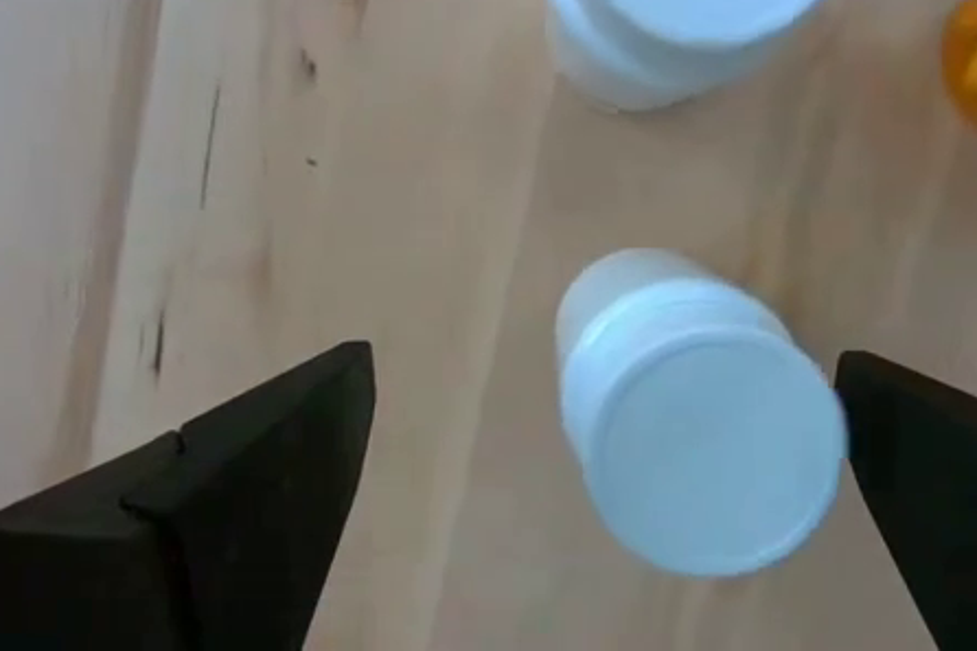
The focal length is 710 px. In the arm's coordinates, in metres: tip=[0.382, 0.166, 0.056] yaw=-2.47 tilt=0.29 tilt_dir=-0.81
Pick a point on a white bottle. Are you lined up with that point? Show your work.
White bottle: at (699, 419)
Spot straight below the gripper: (619, 388)
Offset right in the image: about 0.009 m
Offset up in the image: about -0.001 m
Image right, in the arm's axes = (cos(yaw), sin(yaw)) = (cos(-2.47), sin(-2.47)) = (-0.783, -0.622)
Image up, in the arm's axes = (-sin(yaw), cos(yaw)) = (0.622, -0.783)
Move = offset right * image right + offset up * image up = 0.009 * (-0.783, -0.622) + (-0.001) * (0.622, -0.783) = (-0.008, -0.005) m
New position = tip + move = (0.382, 0.166) + (-0.008, -0.005) = (0.374, 0.161) m
Distance to move = sqrt((-0.008)^2 + (-0.005)^2) = 0.009 m
Lined up (within 0.02 m)? 0.009 < 0.02, so yes
